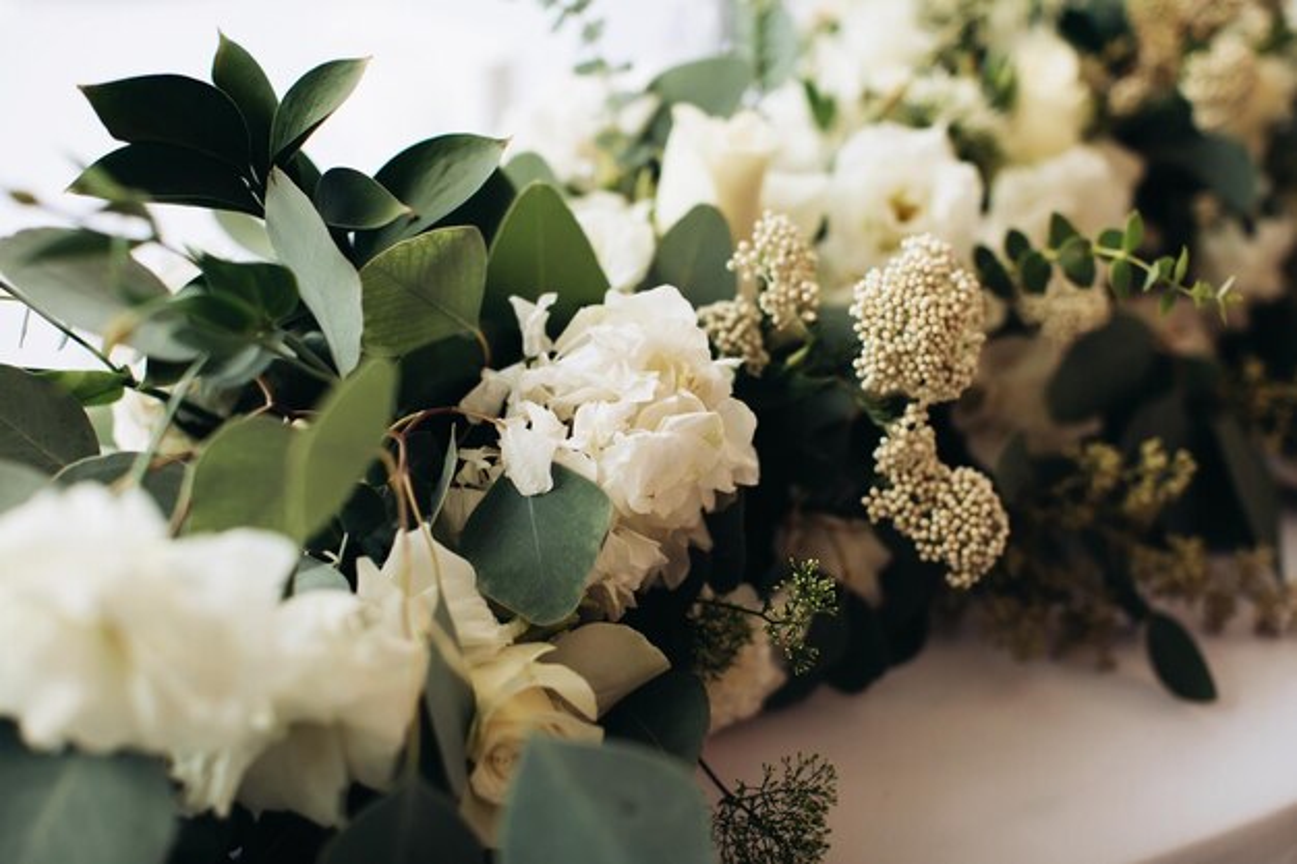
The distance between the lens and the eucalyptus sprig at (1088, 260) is 691 mm.
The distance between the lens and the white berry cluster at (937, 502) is 635 mm.
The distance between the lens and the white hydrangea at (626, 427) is 579 mm.
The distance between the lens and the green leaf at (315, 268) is 560 mm.
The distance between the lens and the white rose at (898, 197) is 722 mm.
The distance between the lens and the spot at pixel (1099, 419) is 801 mm.
